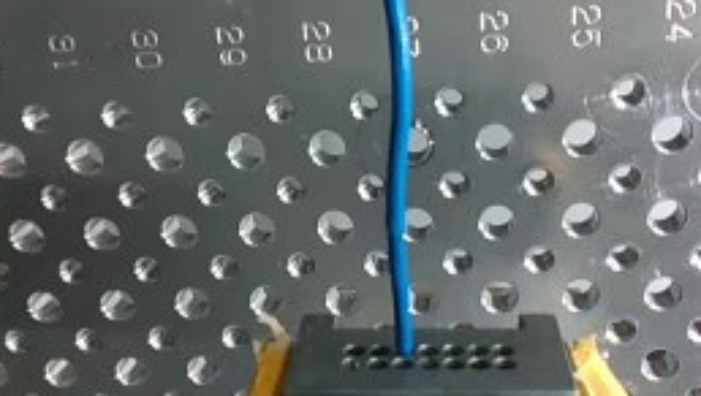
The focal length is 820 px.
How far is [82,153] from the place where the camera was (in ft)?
0.68

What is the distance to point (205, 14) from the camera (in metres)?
0.19

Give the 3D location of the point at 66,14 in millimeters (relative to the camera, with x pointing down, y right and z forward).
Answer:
(-42, -65, 197)

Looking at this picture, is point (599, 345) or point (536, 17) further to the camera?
point (599, 345)

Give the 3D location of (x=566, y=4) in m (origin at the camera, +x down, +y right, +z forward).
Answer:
(-0.042, 0.047, 0.179)

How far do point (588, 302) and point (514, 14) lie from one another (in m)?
0.07

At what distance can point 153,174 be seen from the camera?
0.678 feet

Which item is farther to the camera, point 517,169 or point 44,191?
point 44,191

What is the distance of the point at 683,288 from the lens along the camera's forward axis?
19.5 centimetres

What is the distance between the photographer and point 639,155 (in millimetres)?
186

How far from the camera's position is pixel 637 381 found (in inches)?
8.04

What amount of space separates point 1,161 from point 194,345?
2.61 inches

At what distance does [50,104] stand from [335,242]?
0.07m

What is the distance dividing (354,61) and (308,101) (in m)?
0.01

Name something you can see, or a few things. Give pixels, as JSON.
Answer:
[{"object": "black plug", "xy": [433, 375]}]

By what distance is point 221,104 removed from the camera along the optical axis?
19.8 cm

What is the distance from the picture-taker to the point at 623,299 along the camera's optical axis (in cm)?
19.8
